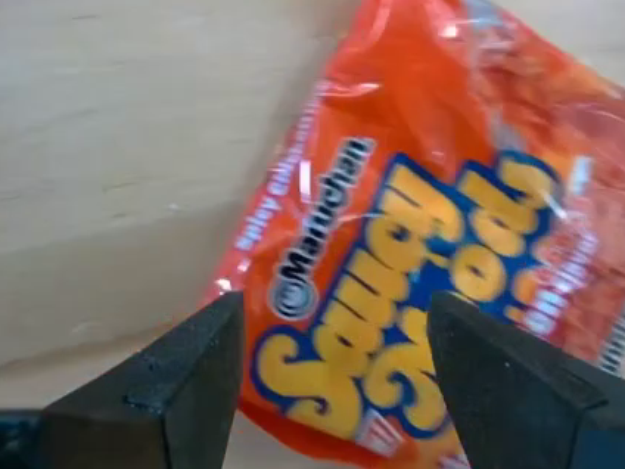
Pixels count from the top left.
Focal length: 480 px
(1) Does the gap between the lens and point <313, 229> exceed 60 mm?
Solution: Yes
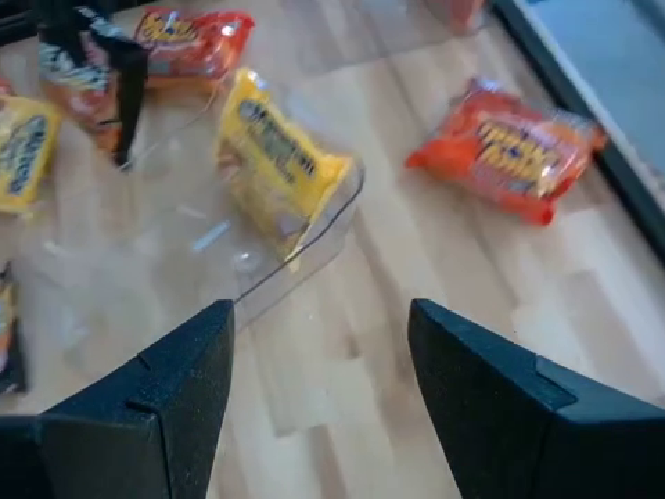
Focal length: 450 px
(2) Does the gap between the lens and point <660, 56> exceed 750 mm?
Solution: Yes
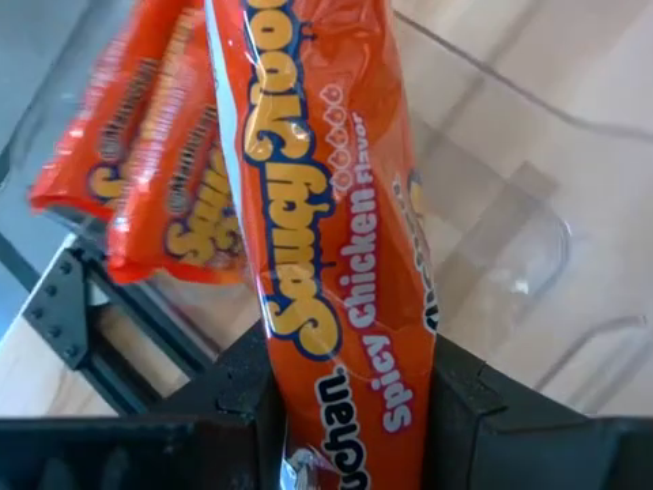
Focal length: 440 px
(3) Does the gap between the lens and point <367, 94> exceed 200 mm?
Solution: No
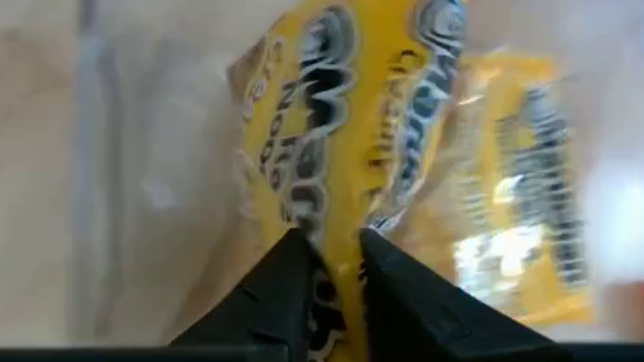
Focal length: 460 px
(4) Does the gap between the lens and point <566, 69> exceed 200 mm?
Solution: Yes
